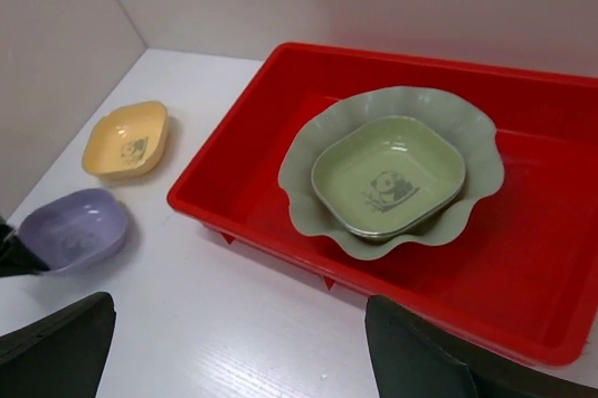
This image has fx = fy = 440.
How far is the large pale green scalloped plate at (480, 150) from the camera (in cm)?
43.6
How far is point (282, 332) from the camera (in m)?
0.48
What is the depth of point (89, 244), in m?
0.64
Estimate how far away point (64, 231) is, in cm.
65.4
